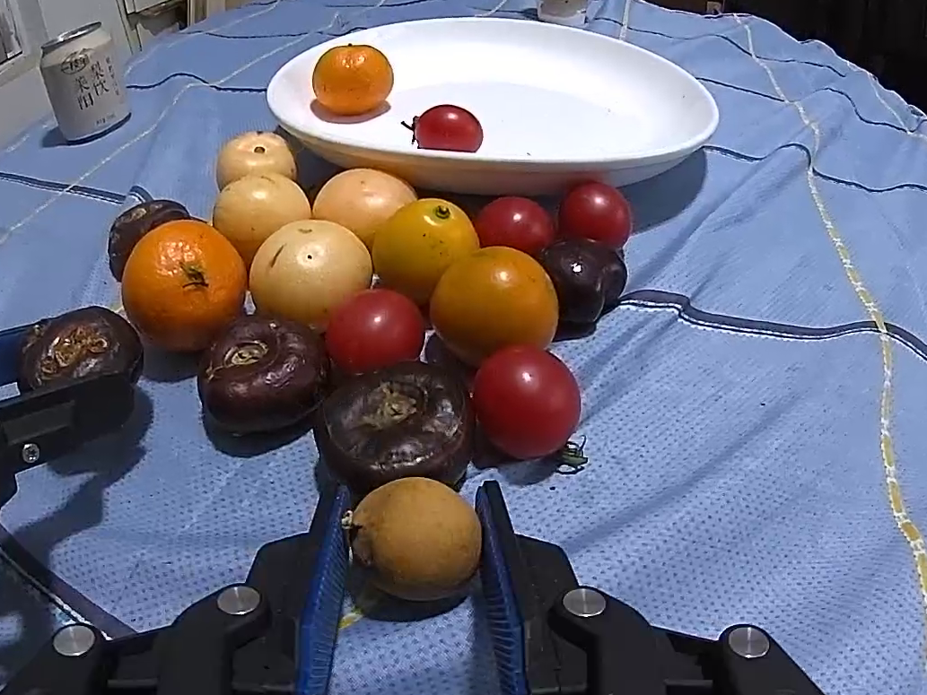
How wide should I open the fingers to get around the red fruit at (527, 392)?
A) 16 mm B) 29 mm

B

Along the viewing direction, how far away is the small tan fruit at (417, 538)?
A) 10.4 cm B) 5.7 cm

A

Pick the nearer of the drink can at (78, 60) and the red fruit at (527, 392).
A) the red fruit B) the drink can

A

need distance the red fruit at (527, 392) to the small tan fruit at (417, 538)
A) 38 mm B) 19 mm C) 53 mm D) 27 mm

C

